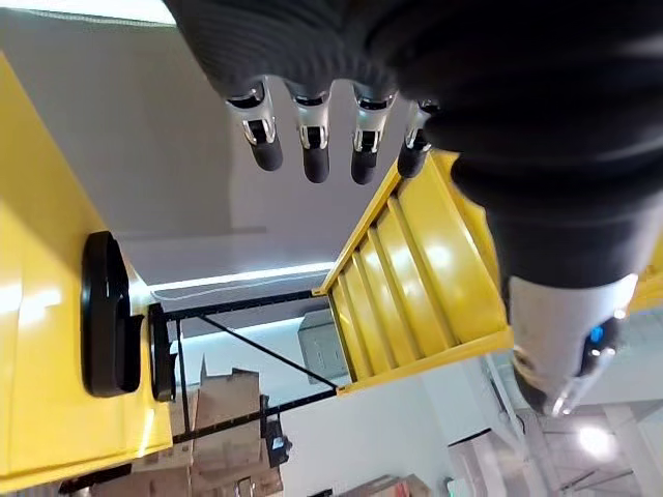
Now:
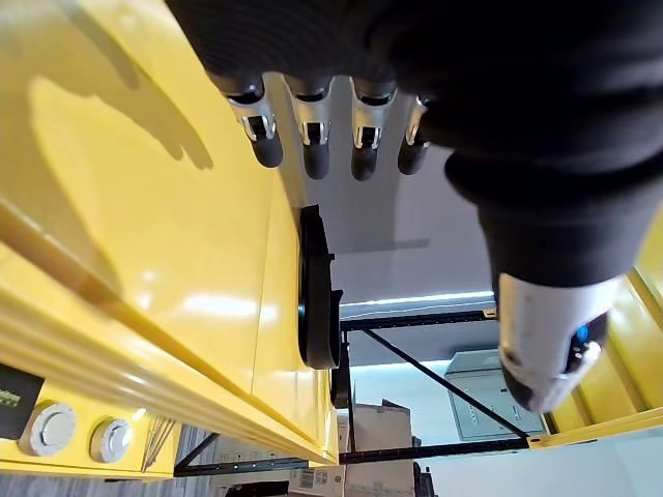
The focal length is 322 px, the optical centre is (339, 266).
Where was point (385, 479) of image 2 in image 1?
[233, 438]
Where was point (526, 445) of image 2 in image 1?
[335, 394]
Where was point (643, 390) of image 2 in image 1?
[395, 356]
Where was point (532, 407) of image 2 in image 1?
on the gripper
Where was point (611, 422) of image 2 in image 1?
[379, 377]
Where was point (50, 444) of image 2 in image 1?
out of view
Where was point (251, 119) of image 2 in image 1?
on the gripper
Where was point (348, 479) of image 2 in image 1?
[197, 446]
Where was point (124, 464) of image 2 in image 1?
out of view
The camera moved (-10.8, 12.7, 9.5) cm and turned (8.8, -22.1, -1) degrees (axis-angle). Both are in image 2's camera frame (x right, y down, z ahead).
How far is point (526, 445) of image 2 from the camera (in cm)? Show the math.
In image 1: (335, 394)
Lens distortion: small
With the camera's turn undone = (335, 394) rotated by (-8.8, 22.1, 1) degrees = (467, 470)
Shift in x = 467 - 526 = -59 px
Pixels from centre = 467 - 339 = 128 px
Depth = (focal length * move right - pixels from centre * move ahead) / shift = (322 * (-10.8) - 128 * 9.5) / (-59) = (-3477.6 - 1216) / (-59) = -4693.6 / (-59) = 79.6 cm
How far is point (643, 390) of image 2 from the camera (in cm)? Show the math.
In image 1: (395, 356)
Lens distortion: small
With the camera's turn undone = (395, 356) rotated by (-8.8, 22.1, 1) degrees = (547, 436)
Shift in x = 547 - 643 = -96 px
Pixels from centre = 547 - 339 = 208 px
Depth = (focal length * move right - pixels from centre * move ahead) / shift = (322 * (-10.8) - 208 * 9.5) / (-96) = (-3477.6 - 1976) / (-96) = -5453.6 / (-96) = 56.8 cm
